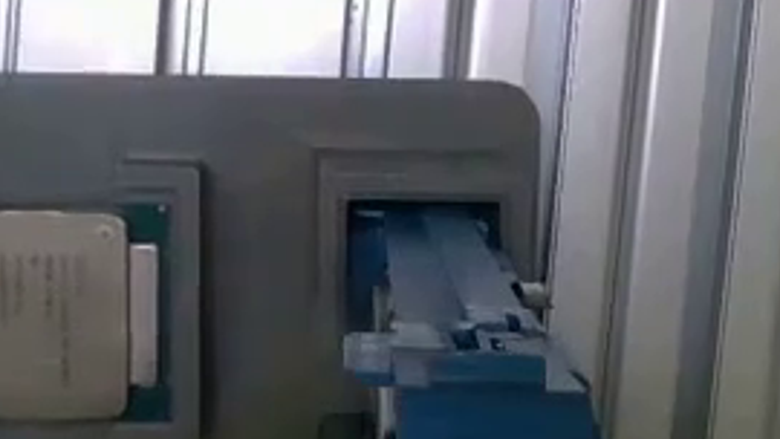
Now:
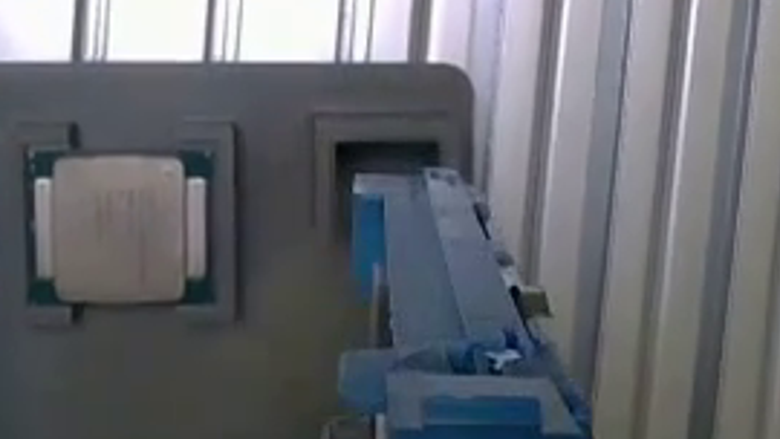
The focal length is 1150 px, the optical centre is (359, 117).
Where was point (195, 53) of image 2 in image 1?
[144, 62]
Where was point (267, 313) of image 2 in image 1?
[244, 428]
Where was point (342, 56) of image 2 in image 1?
[350, 70]
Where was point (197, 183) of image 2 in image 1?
[146, 251]
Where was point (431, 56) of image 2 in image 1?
[475, 71]
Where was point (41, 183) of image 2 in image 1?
out of view
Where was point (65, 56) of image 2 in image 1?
out of view
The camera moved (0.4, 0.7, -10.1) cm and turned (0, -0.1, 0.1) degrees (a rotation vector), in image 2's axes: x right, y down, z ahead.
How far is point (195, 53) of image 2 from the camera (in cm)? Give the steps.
Same point in image 1: (144, 62)
Lens distortion: small
Without the rotation = (144, 62) rotated by (0, 0.1, -0.1) degrees = (146, 62)
Shift in x = 146 − 195 = -49 px
Pixels from centre = 146 − 359 = -213 px
Depth = (focal length × move right − pixels from centre × move ahead) ÷ shift = (1150 × 0.4 − (-213) × (-10.1)) ÷ (-49) = (460 − 2151.3) ÷ (-49) = -1691.3 ÷ (-49) = 34.5 cm
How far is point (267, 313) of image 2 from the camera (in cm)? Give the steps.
Same point in image 1: (244, 428)
Lens distortion: small
Without the rotation = (244, 428) rotated by (0, 0.1, -0.1) degrees = (247, 428)
Shift in y = 428 − 313 = 115 px
Pixels from centre = 428 − 117 = 311 px
Depth = (focal length × move down − pixels from centre × move ahead) ÷ shift = (1150 × 0.7 − 311 × (-10.1)) ÷ 115 = (805 − (-3141.1)) ÷ 115 = 3946.1 ÷ 115 = 34.3 cm
